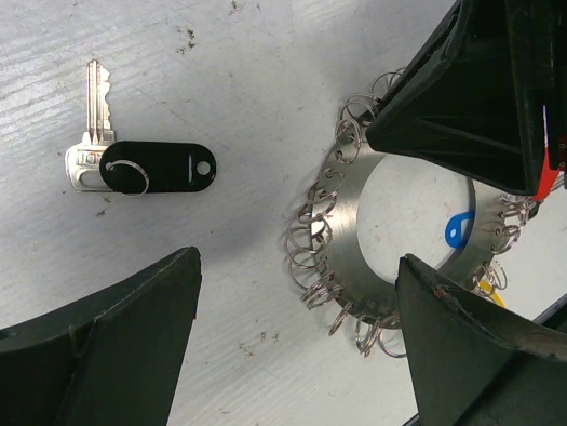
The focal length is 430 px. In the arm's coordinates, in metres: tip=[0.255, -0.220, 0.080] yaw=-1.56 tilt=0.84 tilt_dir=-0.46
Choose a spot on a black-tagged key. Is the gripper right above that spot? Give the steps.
Black-tagged key: at (134, 168)
Going straight down, the gripper lands at: (242, 226)
Gap right in the image ≈ -0.048 m
Gap up in the image ≈ 0.031 m
Image right, in the arm's axes = (cos(yaw), sin(yaw)) = (cos(-1.56), sin(-1.56)) = (0.011, -1.000)
Image up, in the arm's axes = (-sin(yaw), cos(yaw)) = (1.000, 0.011)
Move = gap right * image right + gap up * image up = -0.048 * (0.011, -1.000) + 0.031 * (1.000, 0.011) = (0.030, 0.048) m
New position = tip + move = (0.255, -0.220) + (0.030, 0.048) = (0.285, -0.172) m
Distance to move = sqrt(0.030^2 + 0.048^2) = 0.057 m
Lined up (within 0.02 m)? 0.057 >= 0.02, so no
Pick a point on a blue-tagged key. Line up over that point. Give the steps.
Blue-tagged key: at (456, 238)
Going straight down, the gripper lands at: (242, 226)
Gap right in the image ≈ 0.141 m
Gap up in the image ≈ -0.020 m
Image right, in the arm's axes = (cos(yaw), sin(yaw)) = (cos(-1.56), sin(-1.56)) = (0.011, -1.000)
Image up, in the arm's axes = (-sin(yaw), cos(yaw)) = (1.000, 0.011)
Move = gap right * image right + gap up * image up = 0.141 * (0.011, -1.000) + (-0.020) * (1.000, 0.011) = (-0.018, -0.141) m
New position = tip + move = (0.255, -0.220) + (-0.018, -0.141) = (0.237, -0.361) m
Distance to move = sqrt((-0.018)^2 + (-0.141)^2) = 0.142 m
Lined up already (within 0.02 m)? 0.142 >= 0.02, so no
